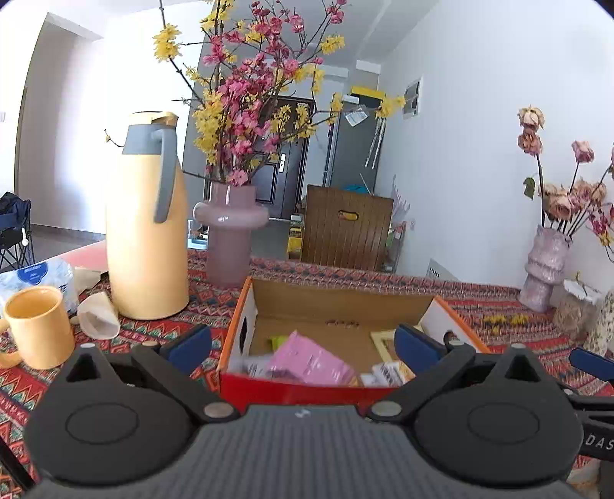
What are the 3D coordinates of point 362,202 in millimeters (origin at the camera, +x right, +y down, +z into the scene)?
(261, -236, 1248)

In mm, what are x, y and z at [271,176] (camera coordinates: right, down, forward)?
(-541, -1322, 4669)

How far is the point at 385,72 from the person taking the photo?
112.09 inches

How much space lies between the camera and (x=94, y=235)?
8.592 ft

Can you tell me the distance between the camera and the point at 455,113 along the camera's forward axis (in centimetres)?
139.0

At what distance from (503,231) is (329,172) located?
2304 millimetres

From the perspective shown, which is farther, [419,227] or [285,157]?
[285,157]

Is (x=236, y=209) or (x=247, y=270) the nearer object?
(x=236, y=209)

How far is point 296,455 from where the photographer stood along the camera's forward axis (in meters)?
0.045

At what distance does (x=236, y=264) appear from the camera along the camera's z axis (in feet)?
1.797

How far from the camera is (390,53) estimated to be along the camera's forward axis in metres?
2.663

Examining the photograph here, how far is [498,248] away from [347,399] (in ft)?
3.687

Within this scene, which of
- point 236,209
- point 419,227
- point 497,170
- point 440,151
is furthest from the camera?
point 419,227

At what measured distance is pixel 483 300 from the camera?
0.659 m

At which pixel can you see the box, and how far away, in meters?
(303, 391), 0.236 meters

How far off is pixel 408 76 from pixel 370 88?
4.234ft

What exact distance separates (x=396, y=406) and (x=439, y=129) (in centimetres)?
196.3

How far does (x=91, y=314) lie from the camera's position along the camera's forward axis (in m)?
0.325
